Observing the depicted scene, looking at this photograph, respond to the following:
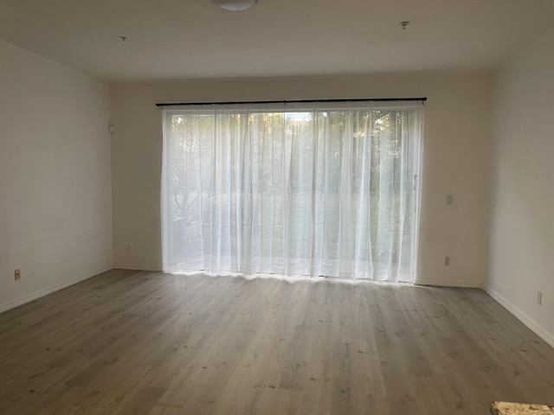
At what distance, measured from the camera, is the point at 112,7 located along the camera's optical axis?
2771 millimetres

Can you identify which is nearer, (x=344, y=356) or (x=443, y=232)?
(x=344, y=356)

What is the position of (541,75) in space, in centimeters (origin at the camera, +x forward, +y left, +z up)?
(331, -232, 116)

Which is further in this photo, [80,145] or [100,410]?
[80,145]

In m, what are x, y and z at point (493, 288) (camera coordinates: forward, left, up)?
(4.25, -2.43, -0.91)

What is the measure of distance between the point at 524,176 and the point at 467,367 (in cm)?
197

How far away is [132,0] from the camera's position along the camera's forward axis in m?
2.65

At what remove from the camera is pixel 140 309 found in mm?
3812

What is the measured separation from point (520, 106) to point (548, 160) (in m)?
0.80

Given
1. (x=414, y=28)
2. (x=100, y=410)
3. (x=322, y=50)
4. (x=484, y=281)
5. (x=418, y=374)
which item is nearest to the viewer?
(x=100, y=410)

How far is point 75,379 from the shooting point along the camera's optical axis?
2.47 m

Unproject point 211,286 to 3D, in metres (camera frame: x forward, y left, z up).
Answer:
(4.57, 0.79, -0.96)

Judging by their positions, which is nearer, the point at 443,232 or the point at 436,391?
the point at 436,391

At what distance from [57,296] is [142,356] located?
1.93m

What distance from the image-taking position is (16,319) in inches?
137

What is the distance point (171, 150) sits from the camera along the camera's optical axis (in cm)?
509

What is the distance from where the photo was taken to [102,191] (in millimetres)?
5133

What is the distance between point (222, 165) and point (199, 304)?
1884 millimetres

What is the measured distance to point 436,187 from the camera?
460 centimetres

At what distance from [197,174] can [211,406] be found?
132 inches

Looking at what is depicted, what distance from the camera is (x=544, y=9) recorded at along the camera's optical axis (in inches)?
106

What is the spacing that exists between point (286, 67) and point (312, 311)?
2683mm

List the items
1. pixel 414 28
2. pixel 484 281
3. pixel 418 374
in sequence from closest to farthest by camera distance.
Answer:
pixel 418 374, pixel 414 28, pixel 484 281
